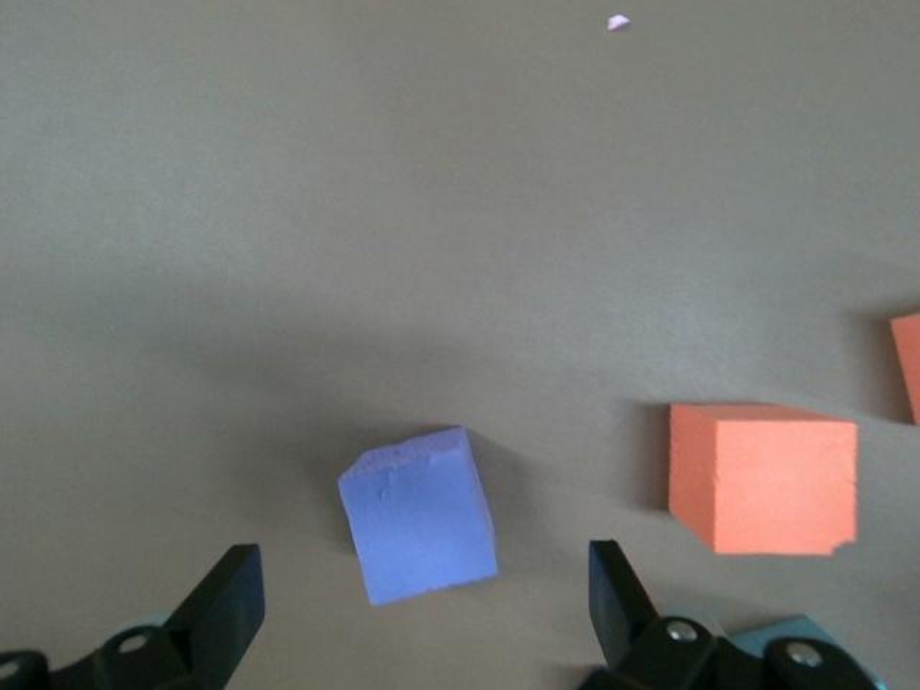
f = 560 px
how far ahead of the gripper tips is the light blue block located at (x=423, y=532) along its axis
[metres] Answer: 0.078
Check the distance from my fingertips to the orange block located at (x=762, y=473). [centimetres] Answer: 16.2
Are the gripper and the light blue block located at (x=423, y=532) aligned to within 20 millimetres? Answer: No
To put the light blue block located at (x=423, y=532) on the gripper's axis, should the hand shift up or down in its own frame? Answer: down
